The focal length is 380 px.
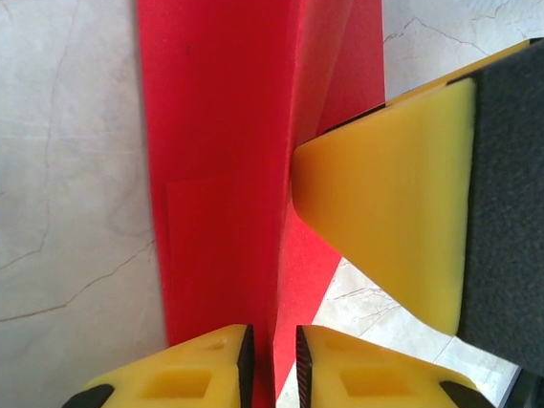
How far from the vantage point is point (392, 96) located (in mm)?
144

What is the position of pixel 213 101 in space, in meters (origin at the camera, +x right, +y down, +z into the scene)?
(-0.014, -0.024, 0.088)

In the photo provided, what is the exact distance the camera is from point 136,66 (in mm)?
79

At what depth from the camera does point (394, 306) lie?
15.5cm

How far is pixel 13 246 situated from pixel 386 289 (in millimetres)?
65

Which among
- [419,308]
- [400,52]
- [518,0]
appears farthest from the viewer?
[518,0]

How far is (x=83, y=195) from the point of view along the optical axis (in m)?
0.074

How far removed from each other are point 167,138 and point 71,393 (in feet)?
0.183

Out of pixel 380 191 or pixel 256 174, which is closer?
pixel 380 191

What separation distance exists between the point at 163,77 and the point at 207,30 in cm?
1.6

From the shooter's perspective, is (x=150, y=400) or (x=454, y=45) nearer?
(x=150, y=400)

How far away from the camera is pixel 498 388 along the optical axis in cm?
25.1

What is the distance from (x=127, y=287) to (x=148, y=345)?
0.049 feet

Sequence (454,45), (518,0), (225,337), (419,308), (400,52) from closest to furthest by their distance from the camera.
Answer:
(419,308) → (225,337) → (400,52) → (454,45) → (518,0)

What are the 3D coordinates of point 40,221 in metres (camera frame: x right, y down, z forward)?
(-0.043, 0.003, 0.069)

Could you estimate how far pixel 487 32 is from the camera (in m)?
0.201

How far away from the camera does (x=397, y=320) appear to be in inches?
6.18

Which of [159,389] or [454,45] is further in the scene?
[454,45]

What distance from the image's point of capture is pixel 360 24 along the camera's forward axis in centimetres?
12.6

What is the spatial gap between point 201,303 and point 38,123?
51 mm

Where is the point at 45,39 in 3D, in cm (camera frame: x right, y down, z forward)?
(-4.1, -3.0, 6.8)

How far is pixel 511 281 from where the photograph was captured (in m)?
0.048

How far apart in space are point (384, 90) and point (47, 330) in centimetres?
12.6
